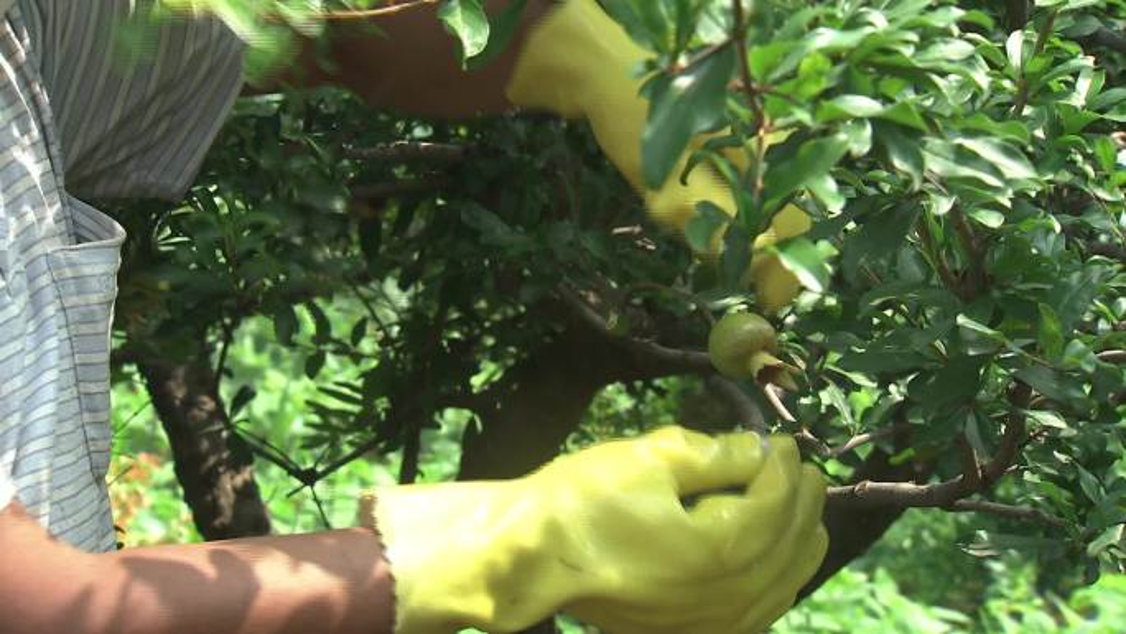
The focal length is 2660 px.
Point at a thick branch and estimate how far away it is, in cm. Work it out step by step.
Position in the image: (206, 452)
Opposite edges: (167, 361), (244, 536)
Size in pixels = sqrt((244 - 167)^2 + (536 - 361)^2) = 191 px
Real size ≈ 17.3 cm
Depth = focal length * real size / size in pixels = 2660 * 17.3 / 191 = 240.9 cm
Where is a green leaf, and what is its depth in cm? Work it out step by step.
Position in the image: (683, 114)
Opposite edges: (644, 178), (728, 46)
Size in pixels = sqrt((728 - 644)^2 + (178 - 46)^2) = 156 px
Real size ≈ 7.3 cm
Depth = focal length * real size / size in pixels = 2660 * 7.3 / 156 = 124.5 cm
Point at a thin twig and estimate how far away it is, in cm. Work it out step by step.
Position in the image: (953, 484)
Opposite edges: (837, 503), (1024, 435)
Size in pixels = sqrt((1024 - 837)^2 + (503 - 435)^2) = 199 px
Real size ≈ 12.1 cm
Depth = focal length * real size / size in pixels = 2660 * 12.1 / 199 = 161.7 cm
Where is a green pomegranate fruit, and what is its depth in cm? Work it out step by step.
Position in the image: (748, 349)
Opposite edges: (715, 325), (795, 386)
Size in pixels = sqrt((795 - 715)^2 + (386 - 325)^2) = 101 px
Real size ≈ 5.9 cm
Depth = focal length * real size / size in pixels = 2660 * 5.9 / 101 = 155.4 cm
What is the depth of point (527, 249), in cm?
192.8
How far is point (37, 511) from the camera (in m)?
1.449
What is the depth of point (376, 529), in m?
1.485
